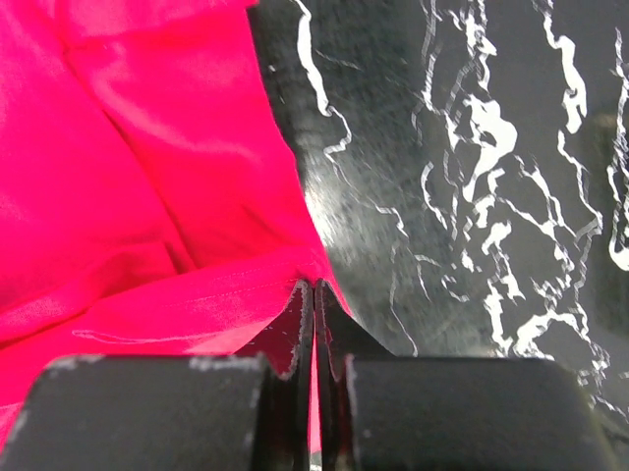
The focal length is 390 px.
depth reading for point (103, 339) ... 0.170 m
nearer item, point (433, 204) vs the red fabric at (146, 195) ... the red fabric at (146, 195)
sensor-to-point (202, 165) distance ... 0.186 m
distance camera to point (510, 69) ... 0.213 m
